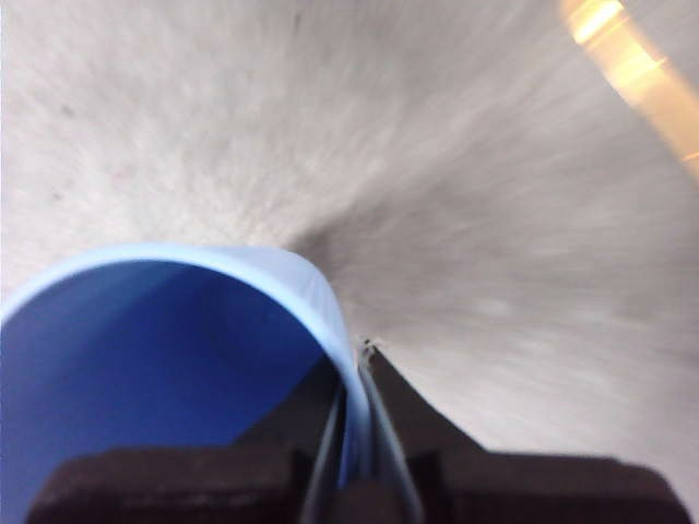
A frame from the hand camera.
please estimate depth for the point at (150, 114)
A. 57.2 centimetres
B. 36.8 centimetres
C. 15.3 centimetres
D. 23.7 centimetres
D.
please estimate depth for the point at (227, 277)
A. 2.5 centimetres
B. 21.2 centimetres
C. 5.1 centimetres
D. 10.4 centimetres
B.
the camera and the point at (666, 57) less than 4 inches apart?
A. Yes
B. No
B.
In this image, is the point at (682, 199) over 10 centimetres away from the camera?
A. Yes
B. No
A.
